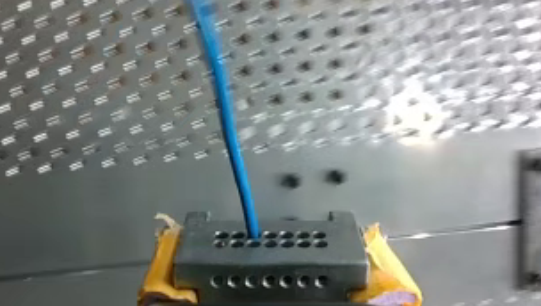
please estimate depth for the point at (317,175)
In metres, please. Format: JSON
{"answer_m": 0.360}
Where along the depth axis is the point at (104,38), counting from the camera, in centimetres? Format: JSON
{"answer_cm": 33.8}
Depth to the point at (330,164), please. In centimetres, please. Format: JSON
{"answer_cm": 36.0}
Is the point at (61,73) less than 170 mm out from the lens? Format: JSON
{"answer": false}
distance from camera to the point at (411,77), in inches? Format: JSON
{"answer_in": 14.1}
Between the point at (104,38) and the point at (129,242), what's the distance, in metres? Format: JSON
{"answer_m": 0.133}
